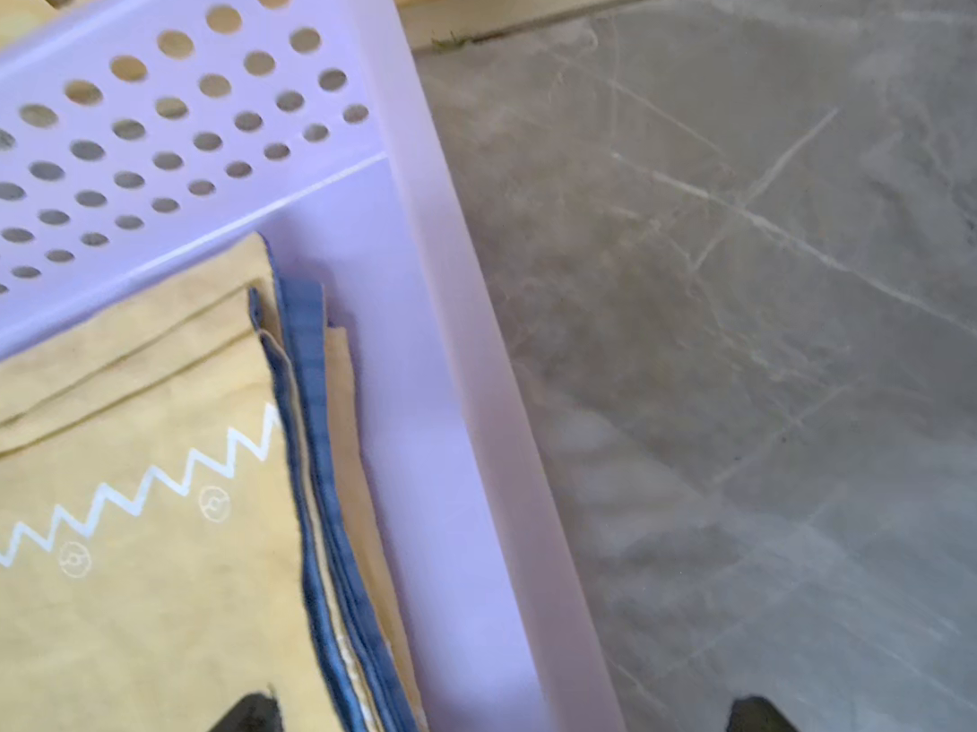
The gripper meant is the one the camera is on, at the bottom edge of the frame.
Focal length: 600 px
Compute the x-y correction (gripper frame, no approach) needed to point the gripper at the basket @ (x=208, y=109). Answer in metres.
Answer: 0.085 metres left, 0.076 metres up.
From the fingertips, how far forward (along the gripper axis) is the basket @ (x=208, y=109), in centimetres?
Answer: Approximately 13.2 centimetres.
